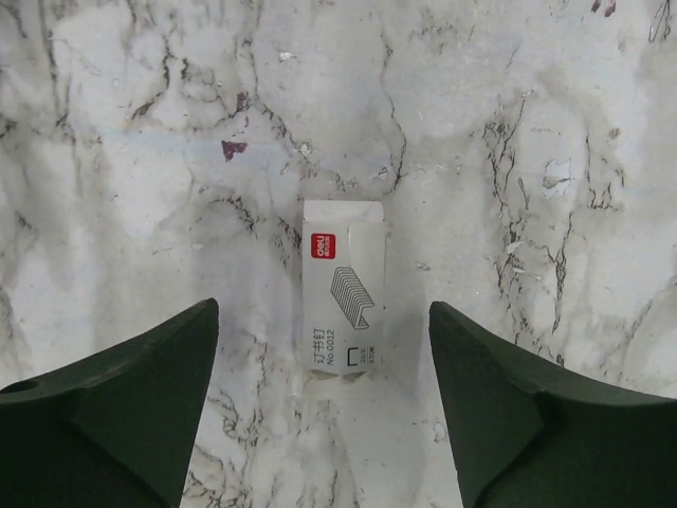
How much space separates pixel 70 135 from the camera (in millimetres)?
151

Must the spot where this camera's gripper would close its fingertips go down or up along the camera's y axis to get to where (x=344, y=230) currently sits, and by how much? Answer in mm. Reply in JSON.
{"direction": "up", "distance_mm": 28}

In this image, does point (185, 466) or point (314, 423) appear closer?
point (185, 466)

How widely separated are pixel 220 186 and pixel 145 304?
0.184 feet

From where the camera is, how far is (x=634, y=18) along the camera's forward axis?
0.472 feet

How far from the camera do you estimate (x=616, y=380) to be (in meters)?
0.170

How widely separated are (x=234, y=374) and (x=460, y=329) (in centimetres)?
9.9

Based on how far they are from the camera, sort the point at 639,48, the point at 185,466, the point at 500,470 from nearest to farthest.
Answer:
the point at 500,470 < the point at 185,466 < the point at 639,48

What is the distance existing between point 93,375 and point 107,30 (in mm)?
125

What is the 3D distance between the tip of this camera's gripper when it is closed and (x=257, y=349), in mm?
37

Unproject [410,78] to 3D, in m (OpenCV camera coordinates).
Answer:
(0.025, -0.064, 0.148)

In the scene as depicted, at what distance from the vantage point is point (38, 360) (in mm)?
168

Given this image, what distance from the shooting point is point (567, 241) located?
0.522 ft

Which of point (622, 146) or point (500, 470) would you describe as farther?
point (622, 146)

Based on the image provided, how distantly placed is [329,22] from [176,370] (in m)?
0.124

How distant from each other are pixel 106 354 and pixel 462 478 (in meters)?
0.096

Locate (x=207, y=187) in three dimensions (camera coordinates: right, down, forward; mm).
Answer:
(-50, -27, 155)

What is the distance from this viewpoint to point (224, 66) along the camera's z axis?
147 mm

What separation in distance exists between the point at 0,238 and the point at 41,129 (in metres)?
0.046

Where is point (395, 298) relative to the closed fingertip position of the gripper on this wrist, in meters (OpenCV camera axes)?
(0.028, -0.003, 0.014)

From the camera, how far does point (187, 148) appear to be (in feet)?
0.500

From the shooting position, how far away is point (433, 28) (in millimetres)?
145

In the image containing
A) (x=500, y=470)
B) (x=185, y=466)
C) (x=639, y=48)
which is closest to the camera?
(x=500, y=470)

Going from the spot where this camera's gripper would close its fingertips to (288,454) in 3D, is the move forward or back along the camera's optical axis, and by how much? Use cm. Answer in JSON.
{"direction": "forward", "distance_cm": 2.7}

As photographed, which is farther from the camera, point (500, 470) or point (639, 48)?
point (639, 48)

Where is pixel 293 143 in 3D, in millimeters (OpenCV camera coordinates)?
(-18, -42, 152)

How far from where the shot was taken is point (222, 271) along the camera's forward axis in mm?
161
